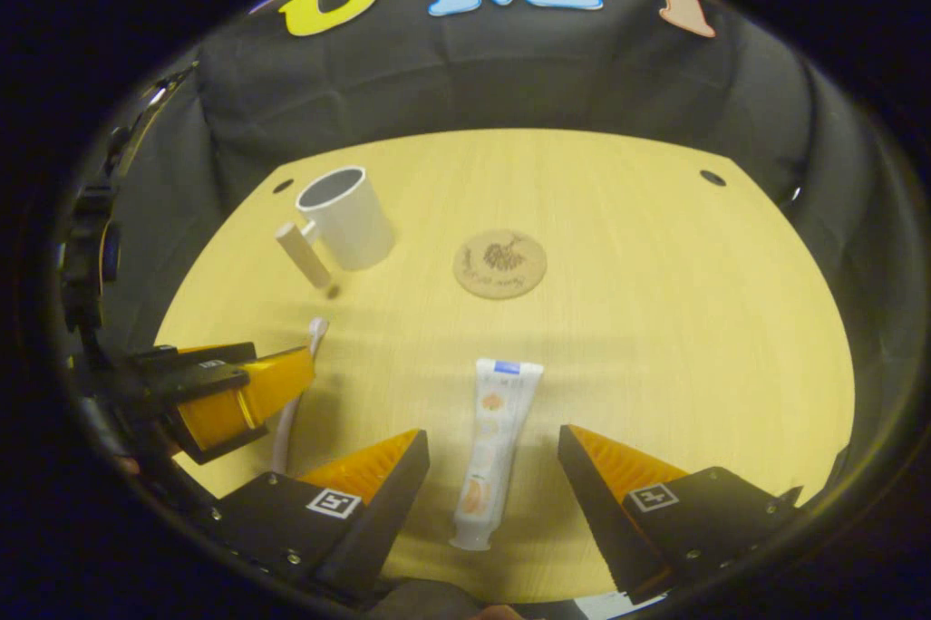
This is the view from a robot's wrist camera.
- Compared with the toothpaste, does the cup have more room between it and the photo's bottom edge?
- Yes.
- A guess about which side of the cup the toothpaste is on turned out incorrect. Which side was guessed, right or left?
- Left.
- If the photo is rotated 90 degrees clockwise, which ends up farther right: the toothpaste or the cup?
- The cup.
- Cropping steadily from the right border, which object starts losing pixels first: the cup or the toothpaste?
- The toothpaste.
